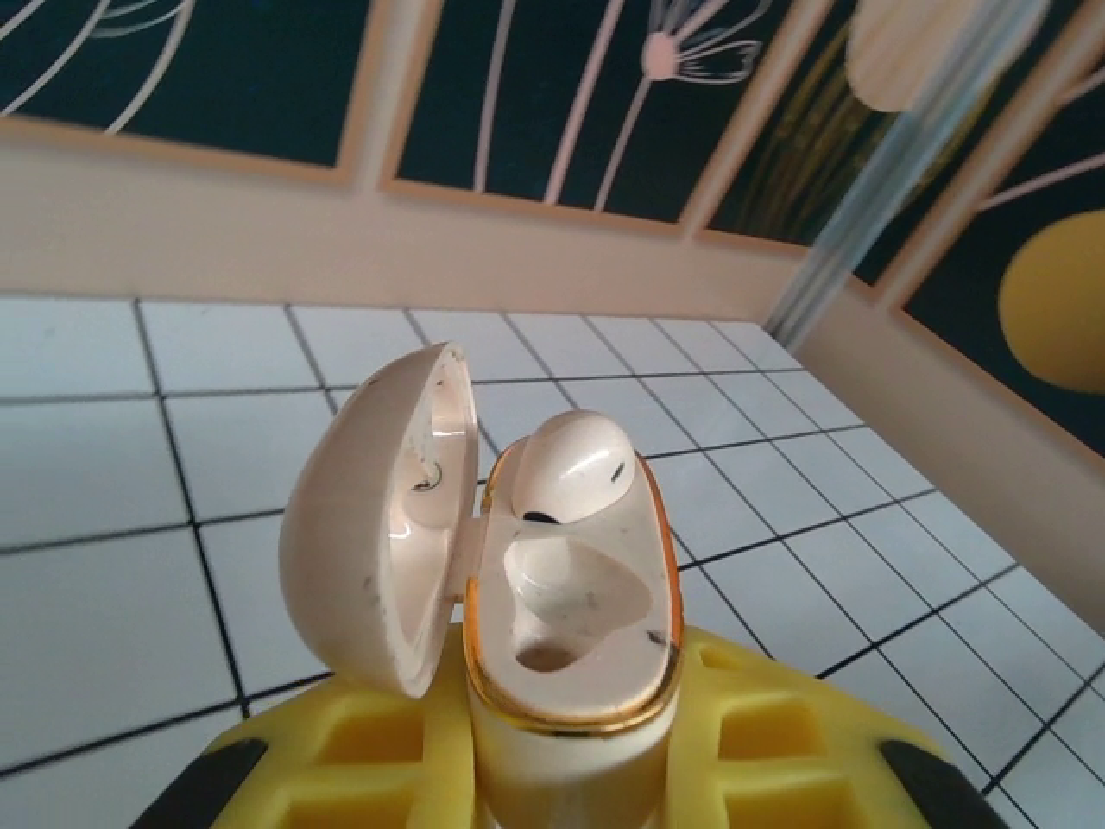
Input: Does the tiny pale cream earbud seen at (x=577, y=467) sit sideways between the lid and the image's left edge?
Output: no
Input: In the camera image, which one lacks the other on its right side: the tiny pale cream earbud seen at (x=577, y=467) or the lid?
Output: the tiny pale cream earbud
